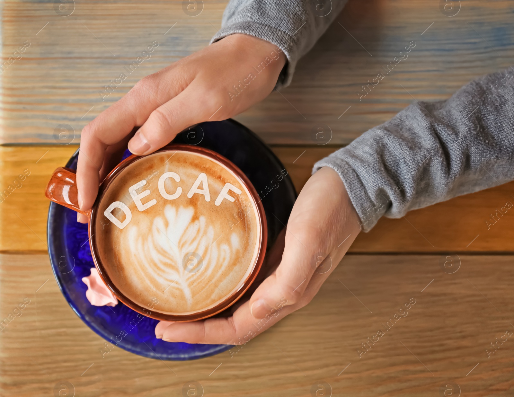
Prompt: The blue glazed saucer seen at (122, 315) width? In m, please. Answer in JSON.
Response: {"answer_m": 0.152}

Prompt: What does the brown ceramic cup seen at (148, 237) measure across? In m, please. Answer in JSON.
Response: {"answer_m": 0.098}

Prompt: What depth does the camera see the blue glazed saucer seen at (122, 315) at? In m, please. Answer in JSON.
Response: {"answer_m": 0.290}

